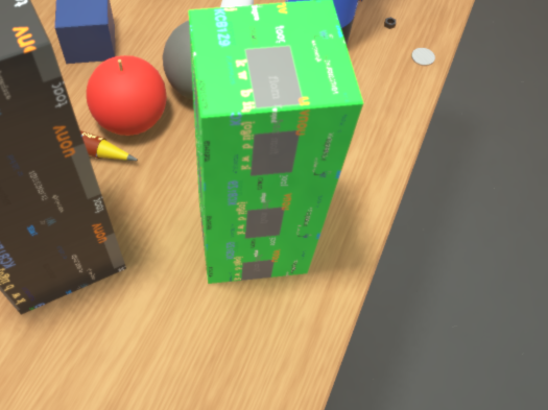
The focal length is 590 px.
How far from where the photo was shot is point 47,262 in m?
0.349

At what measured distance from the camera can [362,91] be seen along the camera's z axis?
0.511 metres

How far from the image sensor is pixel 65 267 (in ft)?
1.199

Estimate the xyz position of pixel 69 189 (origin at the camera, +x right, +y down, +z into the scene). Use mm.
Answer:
(-108, -8, 302)

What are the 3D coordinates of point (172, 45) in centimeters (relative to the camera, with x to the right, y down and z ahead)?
(-7.8, -12.4, 44.6)

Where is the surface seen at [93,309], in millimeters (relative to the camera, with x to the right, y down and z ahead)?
(-124, 72, 394)

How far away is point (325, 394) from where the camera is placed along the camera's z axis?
381 mm

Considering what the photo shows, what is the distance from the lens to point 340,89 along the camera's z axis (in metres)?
0.261

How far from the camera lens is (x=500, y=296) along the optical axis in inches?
42.81

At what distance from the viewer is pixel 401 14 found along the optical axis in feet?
1.844

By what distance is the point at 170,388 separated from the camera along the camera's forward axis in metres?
0.373

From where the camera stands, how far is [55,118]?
0.255 meters
